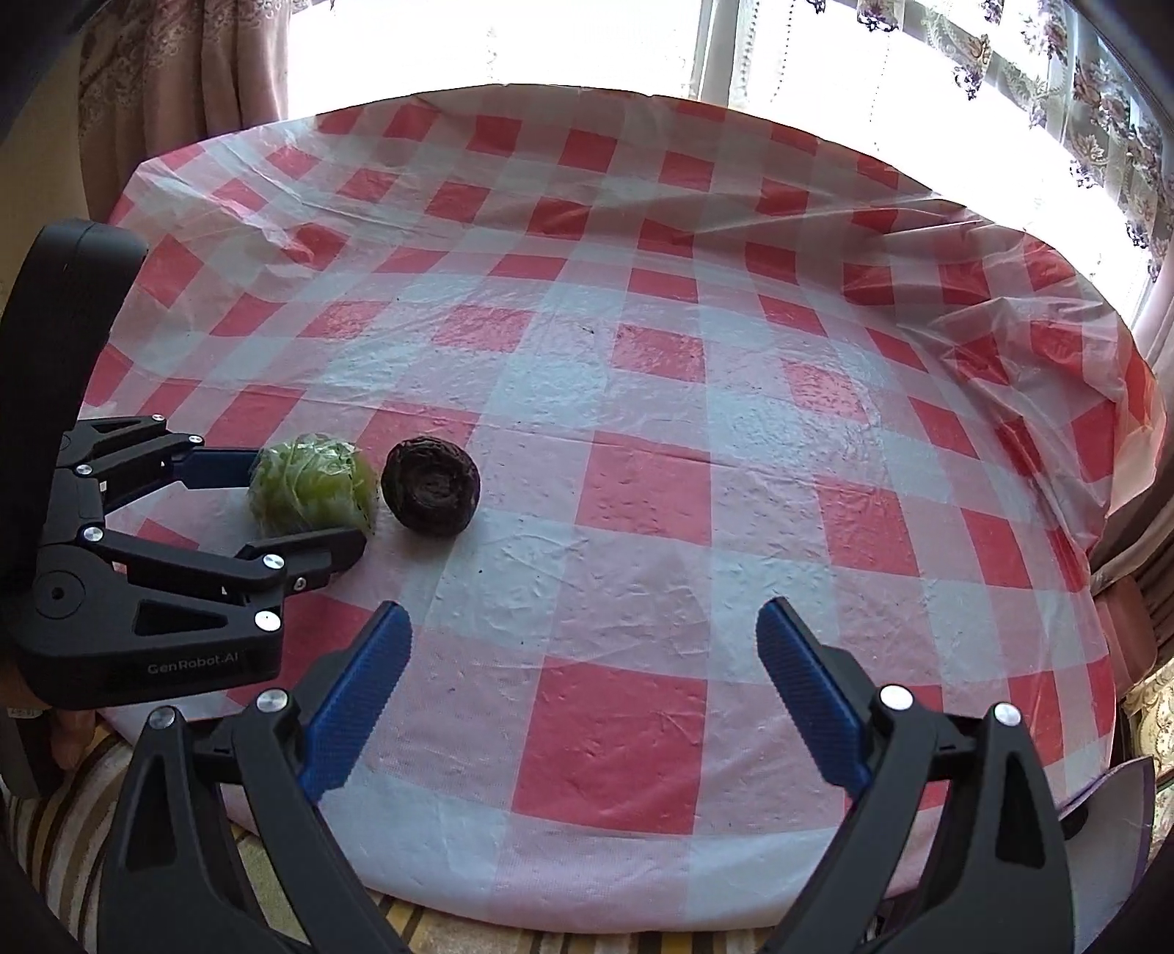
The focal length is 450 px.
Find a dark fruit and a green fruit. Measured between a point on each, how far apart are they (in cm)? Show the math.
Dark fruit: pixel (430, 481), depth ≈ 16.4 cm
Green fruit: pixel (312, 481), depth ≈ 14.8 cm
Gap across the image ≈ 4.4 cm
Depth gap = 16.4 − 14.8 = 1.6 cm
Distance = √(gap across the image² + depth gap²) = √(4.4² + 1.6²) = 4.7 cm
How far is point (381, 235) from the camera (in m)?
0.374
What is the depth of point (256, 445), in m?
0.197
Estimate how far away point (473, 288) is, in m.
0.317
